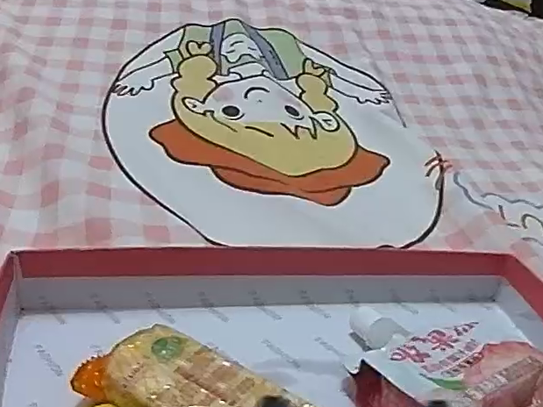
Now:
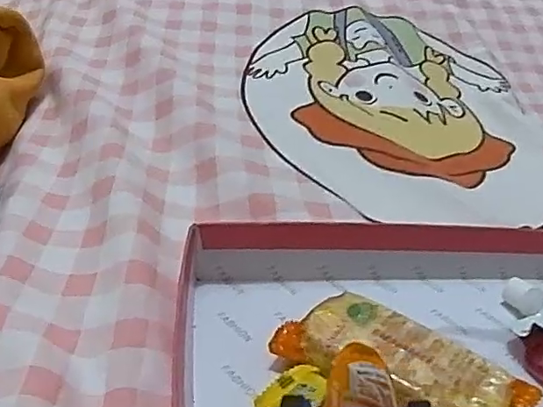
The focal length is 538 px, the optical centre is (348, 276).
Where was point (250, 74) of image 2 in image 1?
[115, 91]
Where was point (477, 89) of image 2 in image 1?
[355, 102]
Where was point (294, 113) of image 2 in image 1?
[152, 131]
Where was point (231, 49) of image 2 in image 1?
[99, 66]
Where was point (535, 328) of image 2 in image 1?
[365, 367]
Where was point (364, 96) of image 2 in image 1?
[231, 111]
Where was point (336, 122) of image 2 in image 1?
[194, 139]
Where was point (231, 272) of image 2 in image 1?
[54, 301]
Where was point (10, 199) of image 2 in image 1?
out of view
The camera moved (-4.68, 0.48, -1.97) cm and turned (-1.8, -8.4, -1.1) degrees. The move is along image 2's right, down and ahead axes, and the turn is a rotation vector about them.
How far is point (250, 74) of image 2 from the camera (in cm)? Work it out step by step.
Match in image 1: (115, 91)
Lens distortion: too large to triangulate
Depth by eye ≈ 44.4 cm
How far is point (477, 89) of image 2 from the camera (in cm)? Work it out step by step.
Match in image 1: (355, 102)
Lens distortion: too large to triangulate
Depth by eye ≈ 51.0 cm
